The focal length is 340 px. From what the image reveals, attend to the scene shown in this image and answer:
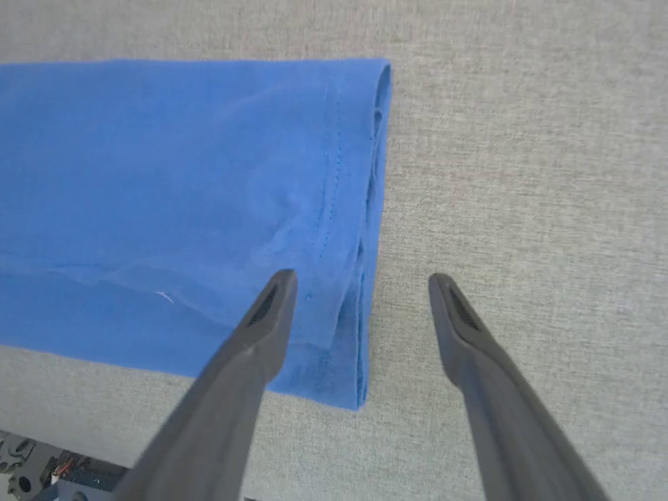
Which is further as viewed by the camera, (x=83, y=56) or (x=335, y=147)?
(x=83, y=56)

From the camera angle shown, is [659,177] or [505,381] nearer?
[505,381]

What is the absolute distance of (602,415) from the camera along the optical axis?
13.2 cm

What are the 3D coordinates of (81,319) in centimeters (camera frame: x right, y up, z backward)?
(-12.9, -3.5, -17.9)

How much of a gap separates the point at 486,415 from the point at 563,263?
86 millimetres

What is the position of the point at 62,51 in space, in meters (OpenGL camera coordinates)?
(-0.132, 0.097, -0.166)

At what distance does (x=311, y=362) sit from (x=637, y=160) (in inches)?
5.88

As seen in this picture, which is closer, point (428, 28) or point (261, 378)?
point (261, 378)

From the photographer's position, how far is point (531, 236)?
128 millimetres

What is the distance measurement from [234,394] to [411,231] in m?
0.09

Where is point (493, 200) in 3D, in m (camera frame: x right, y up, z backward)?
(0.062, 0.019, -0.130)

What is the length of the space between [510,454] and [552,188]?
0.336 feet

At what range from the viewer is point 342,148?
0.420ft

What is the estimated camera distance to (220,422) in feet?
0.21

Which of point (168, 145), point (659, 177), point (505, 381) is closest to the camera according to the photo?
point (505, 381)

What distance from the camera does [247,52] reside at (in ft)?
0.48

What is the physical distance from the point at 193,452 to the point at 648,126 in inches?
6.74

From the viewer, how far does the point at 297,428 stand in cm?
16.5

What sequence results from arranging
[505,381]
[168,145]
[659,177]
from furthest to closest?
[168,145], [659,177], [505,381]

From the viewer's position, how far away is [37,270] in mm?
174

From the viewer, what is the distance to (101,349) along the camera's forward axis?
18.1 centimetres

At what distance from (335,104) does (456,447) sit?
15.0 cm

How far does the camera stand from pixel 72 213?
16.5cm
